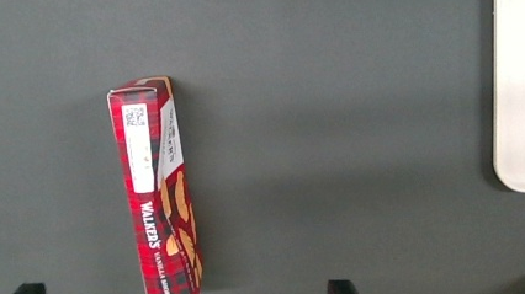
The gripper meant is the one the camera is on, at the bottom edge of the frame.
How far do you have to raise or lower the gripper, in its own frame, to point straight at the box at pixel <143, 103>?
up 3.7 centimeters

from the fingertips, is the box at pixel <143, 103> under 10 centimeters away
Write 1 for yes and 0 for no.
0

